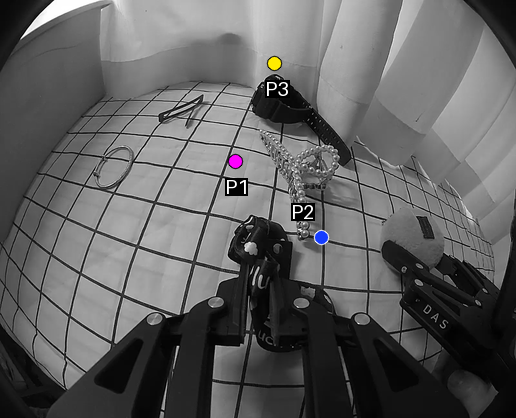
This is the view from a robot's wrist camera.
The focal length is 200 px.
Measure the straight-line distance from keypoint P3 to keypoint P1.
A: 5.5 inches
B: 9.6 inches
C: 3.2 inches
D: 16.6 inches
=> A
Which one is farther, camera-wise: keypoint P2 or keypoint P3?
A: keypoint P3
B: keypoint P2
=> A
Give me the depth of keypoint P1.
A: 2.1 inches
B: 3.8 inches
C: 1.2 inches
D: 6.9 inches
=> D
